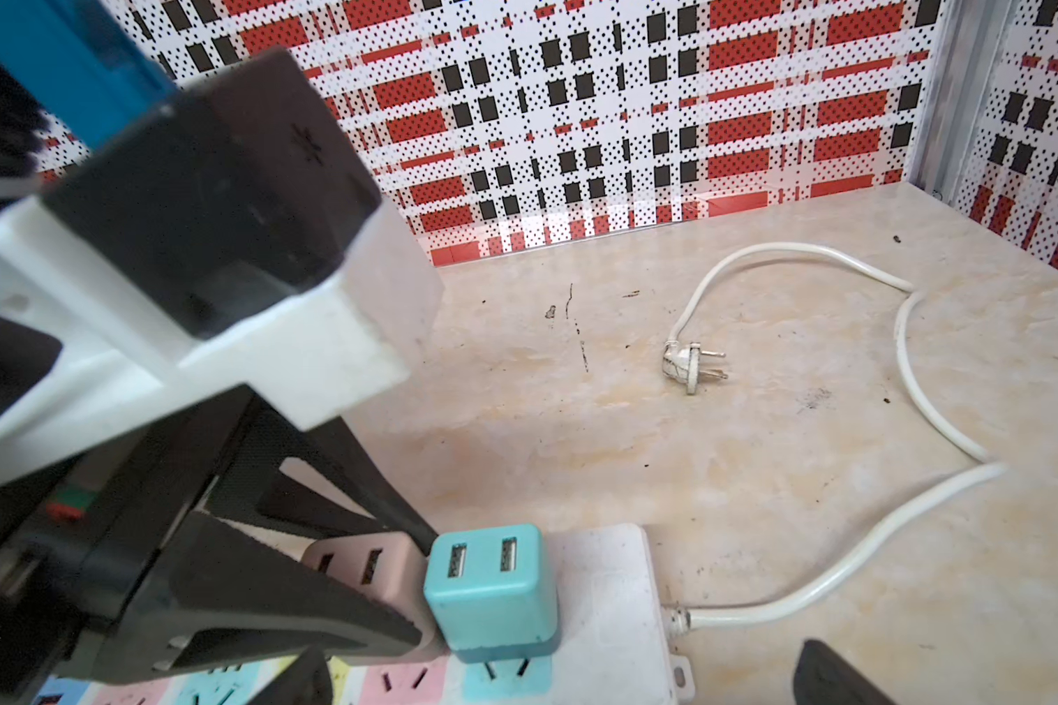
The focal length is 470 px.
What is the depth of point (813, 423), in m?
0.276
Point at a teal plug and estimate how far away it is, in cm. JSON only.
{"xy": [490, 588], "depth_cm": 15.3}
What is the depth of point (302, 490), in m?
0.173
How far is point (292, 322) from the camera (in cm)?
6.8
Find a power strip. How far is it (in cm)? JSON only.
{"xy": [583, 702], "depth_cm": 16.4}
